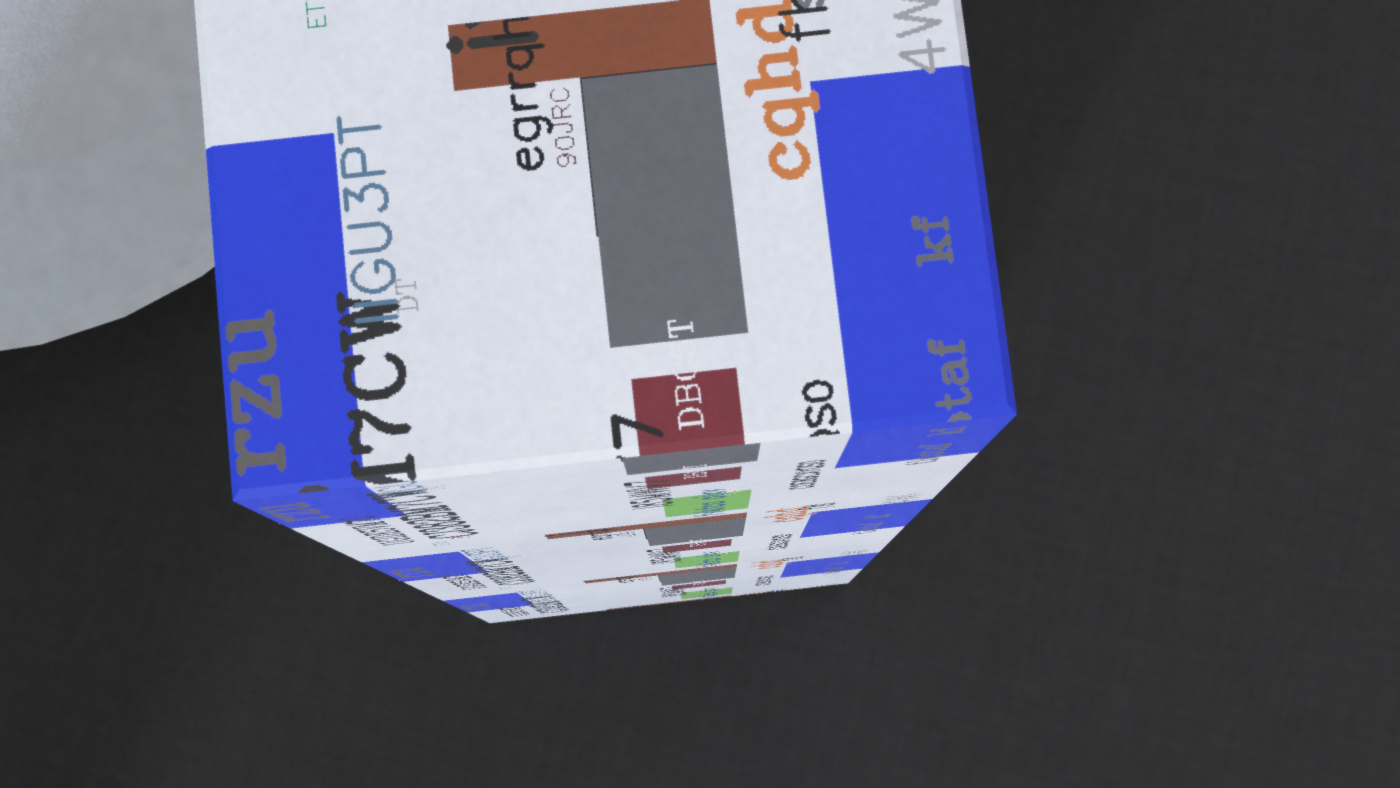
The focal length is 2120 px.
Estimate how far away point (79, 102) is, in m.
0.40
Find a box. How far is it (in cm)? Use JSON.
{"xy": [599, 287], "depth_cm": 18.1}
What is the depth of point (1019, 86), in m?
0.41
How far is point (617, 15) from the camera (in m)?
0.18
